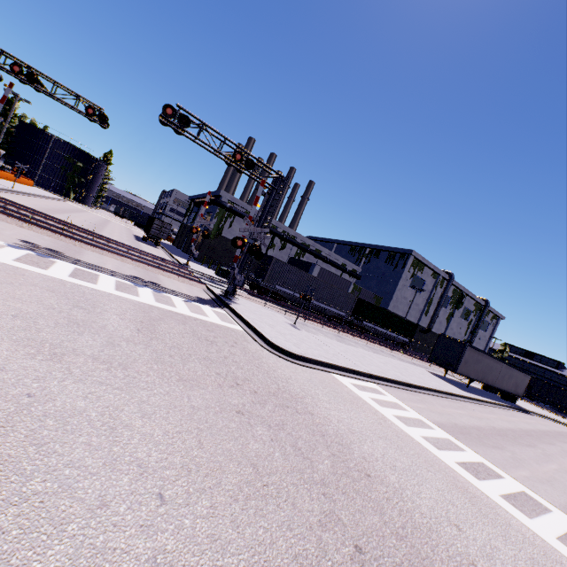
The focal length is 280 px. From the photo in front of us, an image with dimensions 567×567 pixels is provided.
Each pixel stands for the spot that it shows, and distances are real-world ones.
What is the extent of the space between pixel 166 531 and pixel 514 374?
3803 cm

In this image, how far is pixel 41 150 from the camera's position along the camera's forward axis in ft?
208

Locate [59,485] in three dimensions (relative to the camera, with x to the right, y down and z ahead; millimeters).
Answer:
(-2164, 1950, 2742)

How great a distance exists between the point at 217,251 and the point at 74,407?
3969 centimetres

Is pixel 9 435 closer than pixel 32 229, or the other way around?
pixel 9 435

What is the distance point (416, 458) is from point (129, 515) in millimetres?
6559

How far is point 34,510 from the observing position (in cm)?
244

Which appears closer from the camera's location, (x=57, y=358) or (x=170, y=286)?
(x=57, y=358)

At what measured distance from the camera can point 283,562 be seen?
115 inches

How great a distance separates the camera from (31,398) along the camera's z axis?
12.0ft

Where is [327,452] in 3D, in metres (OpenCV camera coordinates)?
(0.84, 3.21, 5.40)

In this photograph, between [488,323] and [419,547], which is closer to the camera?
[419,547]

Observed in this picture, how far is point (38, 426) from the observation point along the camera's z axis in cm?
328

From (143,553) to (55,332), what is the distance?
4.60m

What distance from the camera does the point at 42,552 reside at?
7.21ft

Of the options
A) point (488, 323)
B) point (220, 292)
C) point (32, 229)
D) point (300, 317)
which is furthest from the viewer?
point (488, 323)

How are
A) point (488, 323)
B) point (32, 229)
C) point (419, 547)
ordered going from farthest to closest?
point (488, 323) → point (32, 229) → point (419, 547)

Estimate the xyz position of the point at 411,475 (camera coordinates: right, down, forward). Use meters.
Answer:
(2.67, 4.00, 5.91)

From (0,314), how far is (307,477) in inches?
244

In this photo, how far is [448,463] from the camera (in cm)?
737

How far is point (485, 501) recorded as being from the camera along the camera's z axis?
6.16m

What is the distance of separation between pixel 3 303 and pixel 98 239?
55.9 ft

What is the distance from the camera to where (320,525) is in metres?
3.60
